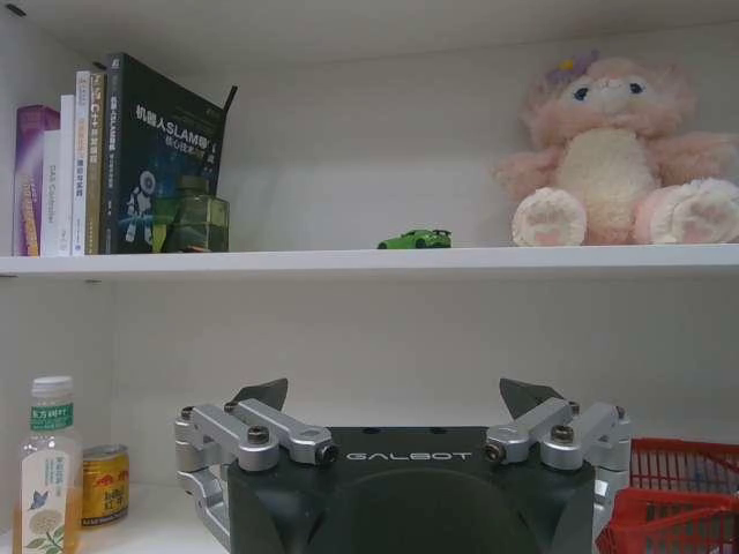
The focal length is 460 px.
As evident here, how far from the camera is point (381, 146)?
0.675 meters

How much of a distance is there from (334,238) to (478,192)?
0.221 m

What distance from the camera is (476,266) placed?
41.1cm

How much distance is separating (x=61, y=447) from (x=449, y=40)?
2.345ft

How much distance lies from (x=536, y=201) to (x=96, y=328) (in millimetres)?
674

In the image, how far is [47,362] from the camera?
63.1 centimetres

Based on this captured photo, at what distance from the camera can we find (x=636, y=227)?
0.454 metres

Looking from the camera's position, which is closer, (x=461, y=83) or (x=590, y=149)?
(x=590, y=149)

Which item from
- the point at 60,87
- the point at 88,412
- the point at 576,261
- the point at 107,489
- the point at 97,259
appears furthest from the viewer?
the point at 88,412

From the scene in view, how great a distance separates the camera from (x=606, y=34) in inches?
24.27

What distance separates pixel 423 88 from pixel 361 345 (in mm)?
390

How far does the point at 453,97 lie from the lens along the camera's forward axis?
25.86 inches

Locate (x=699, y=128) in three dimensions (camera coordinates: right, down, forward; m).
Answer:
(0.435, -0.204, 0.595)

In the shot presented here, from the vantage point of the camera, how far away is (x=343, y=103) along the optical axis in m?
0.688

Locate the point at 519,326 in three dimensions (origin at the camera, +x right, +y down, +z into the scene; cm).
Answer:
(20.7, 6.0, 63.2)

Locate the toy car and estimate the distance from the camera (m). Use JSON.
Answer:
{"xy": [416, 240], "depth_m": 0.453}

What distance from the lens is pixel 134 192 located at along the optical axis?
57.3 centimetres

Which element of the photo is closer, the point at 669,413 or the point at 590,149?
the point at 590,149
